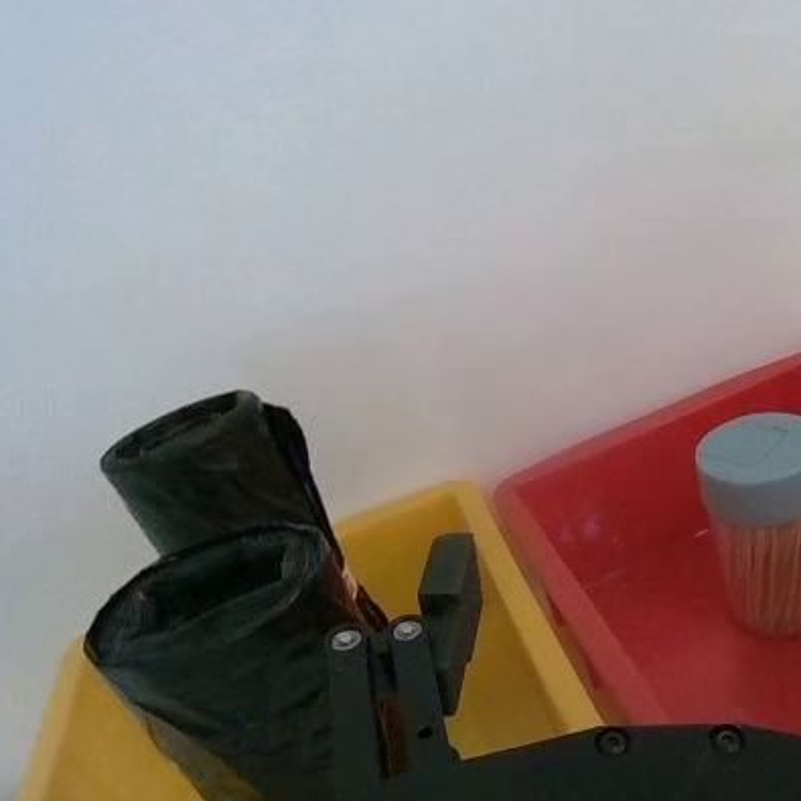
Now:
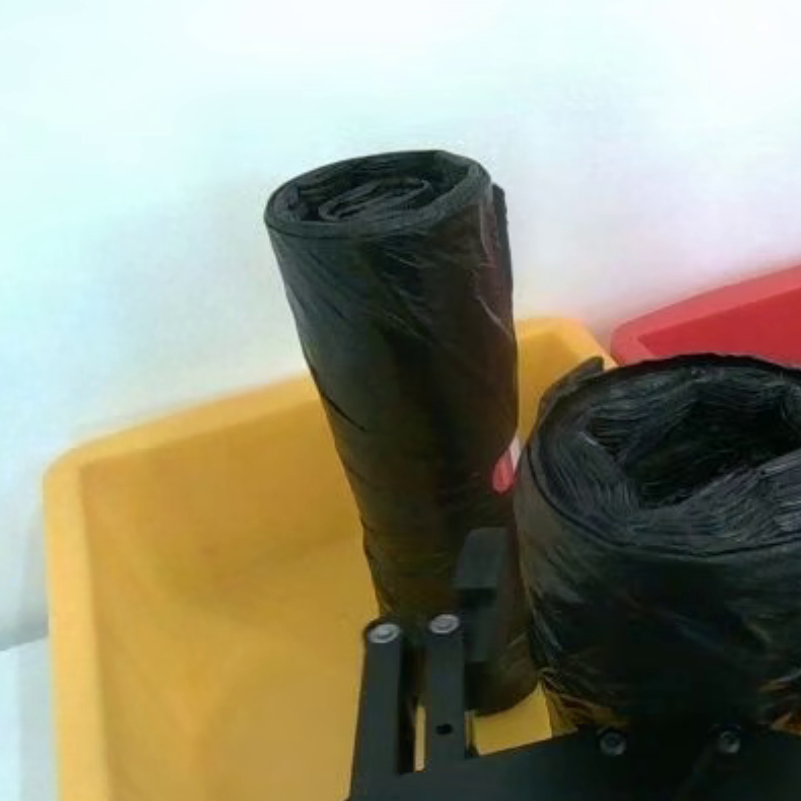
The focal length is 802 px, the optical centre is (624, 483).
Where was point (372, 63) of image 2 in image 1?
[247, 326]
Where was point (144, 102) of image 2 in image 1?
[90, 385]
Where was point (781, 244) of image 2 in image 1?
[658, 386]
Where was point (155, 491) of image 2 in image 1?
hidden
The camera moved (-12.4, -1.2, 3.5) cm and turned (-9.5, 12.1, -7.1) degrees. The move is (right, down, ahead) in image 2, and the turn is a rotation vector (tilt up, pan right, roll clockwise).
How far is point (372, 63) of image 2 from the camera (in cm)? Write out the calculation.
Match in image 1: (247, 326)
Lens distortion: small
With the camera's turn undone = (247, 326) rotated by (9.5, -12.1, 7.1) degrees = (20, 81)
Disparity in x = 20 - 372 = -352 px
Pixels from centre = 20 - 624 = -604 px
Depth = (focal length * move right - pixels from centre * move ahead) / disparity = (802 * (-12.4) - (-604) * 3.5) / (-352) = (-9944.8 - (-2114)) / (-352) = -7830.8 / (-352) = 22.2 cm
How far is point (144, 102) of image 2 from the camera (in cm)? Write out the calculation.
Match in image 1: (90, 385)
Lens distortion: small
With the camera's turn undone = (90, 385) rotated by (9.5, -12.1, 7.1) degrees = (-204, 117)
Disparity in x = -204 - 144 = -348 px
Pixels from centre = -204 - 624 = -828 px
Depth = (focal length * move right - pixels from centre * move ahead) / disparity = (802 * (-12.4) - (-828) * 3.5) / (-348) = (-9944.8 - (-2898)) / (-348) = -7046.8 / (-348) = 20.2 cm
